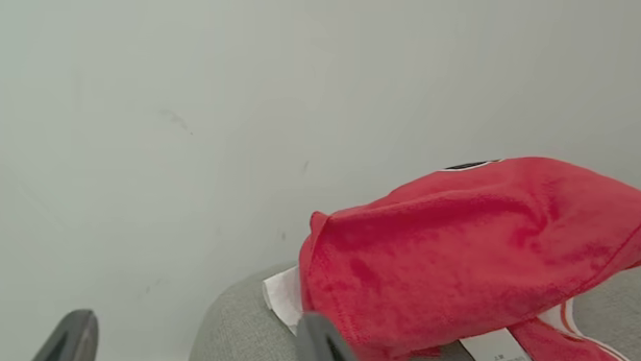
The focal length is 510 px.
viewer distance to the spot at (178, 171): 0.621 meters.
the spot at (639, 211) vs the spot at (263, 135) closest: The spot at (639, 211).
the spot at (109, 172) or the spot at (637, 176) farther away: The spot at (637, 176).
